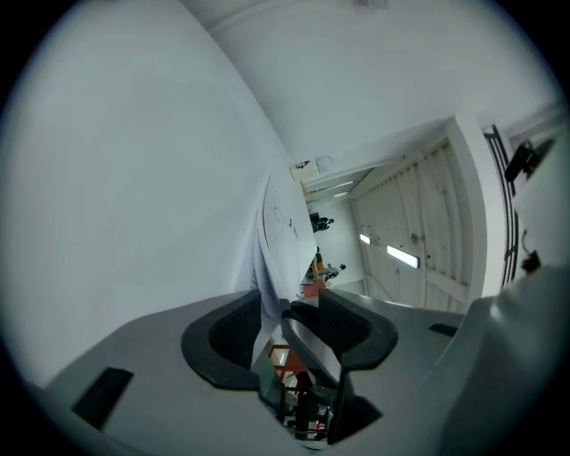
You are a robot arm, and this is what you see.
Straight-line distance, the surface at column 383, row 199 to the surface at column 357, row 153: 2.4 meters.
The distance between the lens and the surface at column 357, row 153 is 1.3 meters.
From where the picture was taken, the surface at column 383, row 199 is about 3.0 meters away.
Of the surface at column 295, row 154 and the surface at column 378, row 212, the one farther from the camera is the surface at column 378, row 212.
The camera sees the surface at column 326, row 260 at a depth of 4.9 meters.
